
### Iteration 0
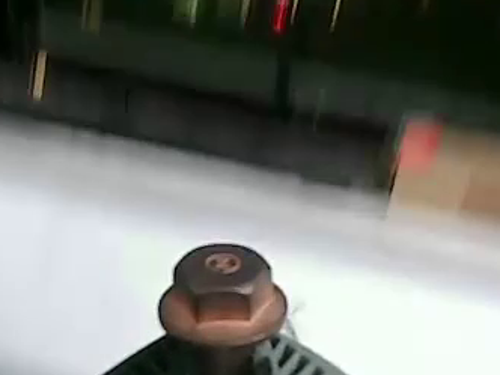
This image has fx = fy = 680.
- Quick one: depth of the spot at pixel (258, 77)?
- 29 inches.
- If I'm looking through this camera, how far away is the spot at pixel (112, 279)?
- 25 inches.
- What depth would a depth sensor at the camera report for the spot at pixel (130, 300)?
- 26 inches.

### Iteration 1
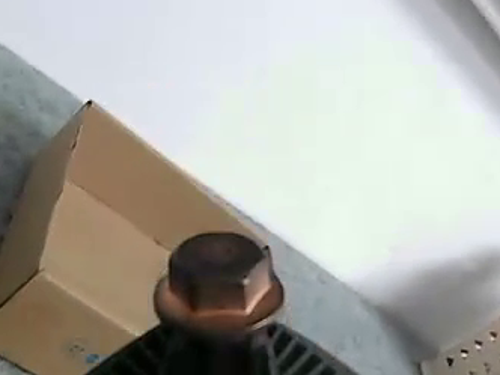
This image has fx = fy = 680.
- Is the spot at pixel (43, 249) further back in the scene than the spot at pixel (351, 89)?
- No.

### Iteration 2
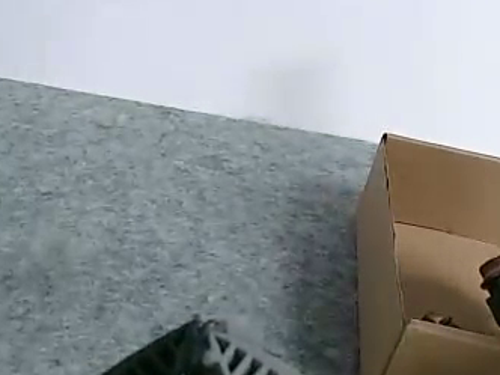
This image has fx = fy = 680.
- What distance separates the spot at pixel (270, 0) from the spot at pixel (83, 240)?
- 7 inches.
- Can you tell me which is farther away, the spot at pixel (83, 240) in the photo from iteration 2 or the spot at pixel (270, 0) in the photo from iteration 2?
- The spot at pixel (270, 0) in the photo from iteration 2.
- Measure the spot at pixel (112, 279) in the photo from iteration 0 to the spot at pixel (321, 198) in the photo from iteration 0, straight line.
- 8 inches.
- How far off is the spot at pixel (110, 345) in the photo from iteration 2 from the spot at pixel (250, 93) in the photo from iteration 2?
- 9 inches.
